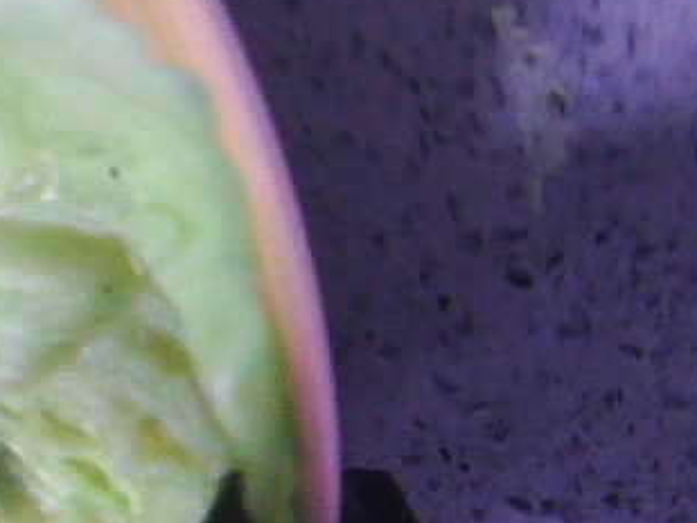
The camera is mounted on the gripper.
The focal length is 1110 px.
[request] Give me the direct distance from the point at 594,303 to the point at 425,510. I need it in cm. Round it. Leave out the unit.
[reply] 4
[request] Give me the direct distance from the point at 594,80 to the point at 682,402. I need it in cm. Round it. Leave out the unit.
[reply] 4
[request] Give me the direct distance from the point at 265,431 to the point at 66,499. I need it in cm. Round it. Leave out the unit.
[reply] 4
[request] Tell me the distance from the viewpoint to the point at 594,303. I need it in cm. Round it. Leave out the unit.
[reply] 14
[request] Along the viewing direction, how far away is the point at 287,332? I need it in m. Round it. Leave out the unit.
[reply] 0.11
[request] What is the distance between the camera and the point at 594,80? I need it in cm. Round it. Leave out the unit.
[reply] 13
